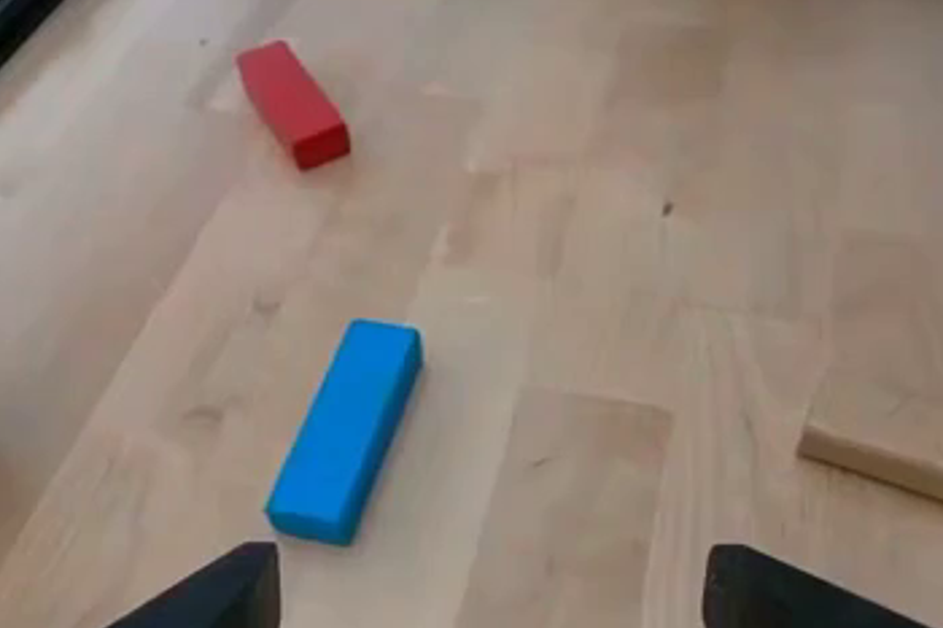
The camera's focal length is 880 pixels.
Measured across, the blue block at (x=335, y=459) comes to 26 mm.
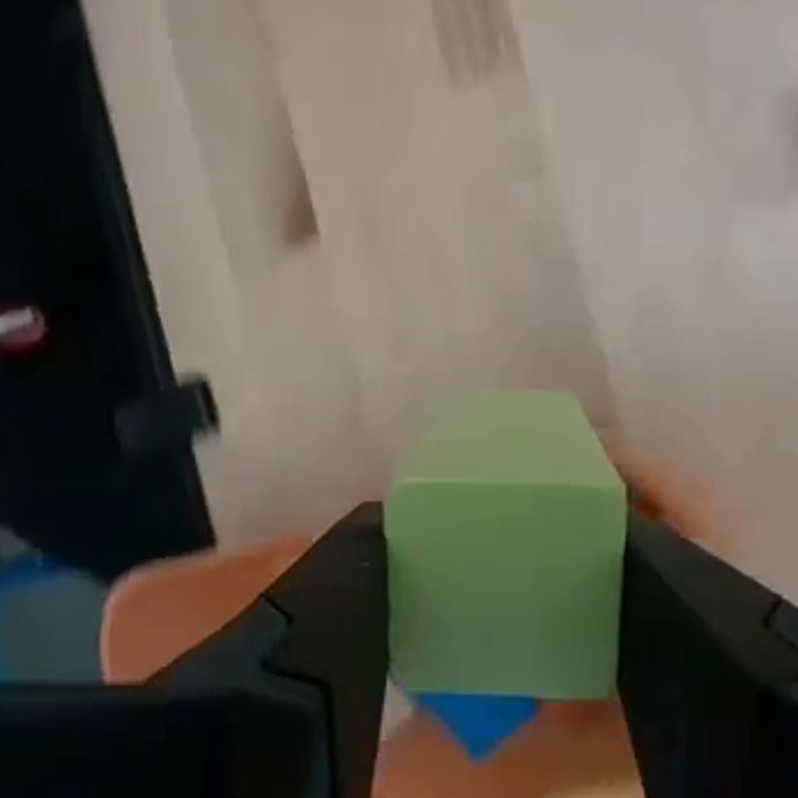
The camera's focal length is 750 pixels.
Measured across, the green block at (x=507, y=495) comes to 29 mm.
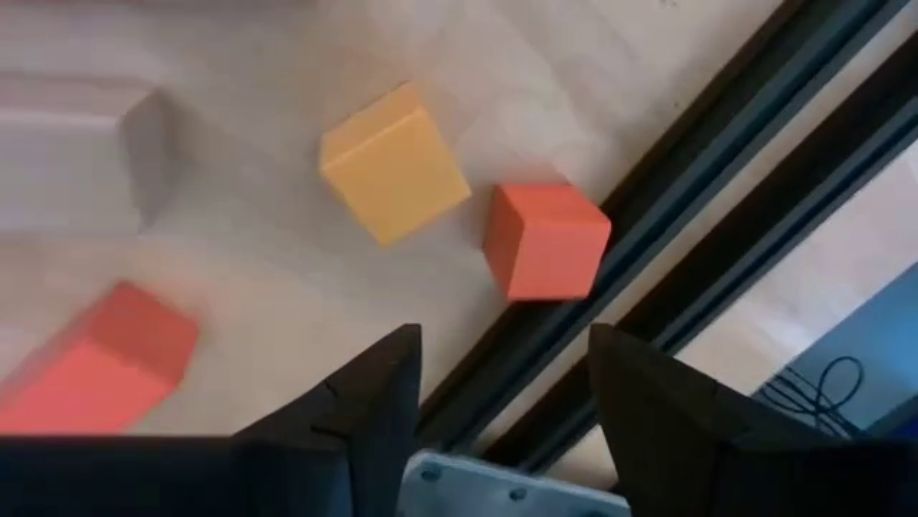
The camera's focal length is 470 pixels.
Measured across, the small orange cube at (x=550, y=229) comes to 42 mm.
